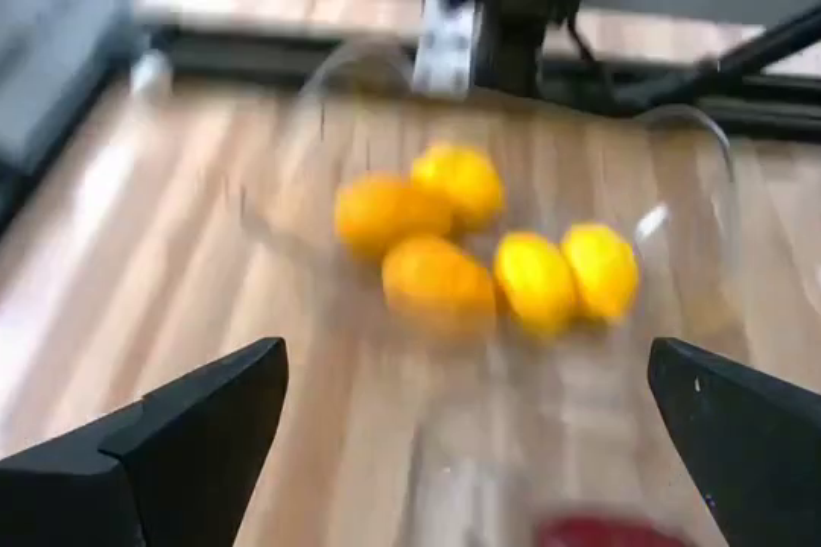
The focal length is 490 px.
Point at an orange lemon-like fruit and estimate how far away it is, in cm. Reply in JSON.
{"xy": [599, 252], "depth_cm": 31.4}
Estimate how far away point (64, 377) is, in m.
0.306
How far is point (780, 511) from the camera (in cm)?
7.2
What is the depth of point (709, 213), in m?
0.397
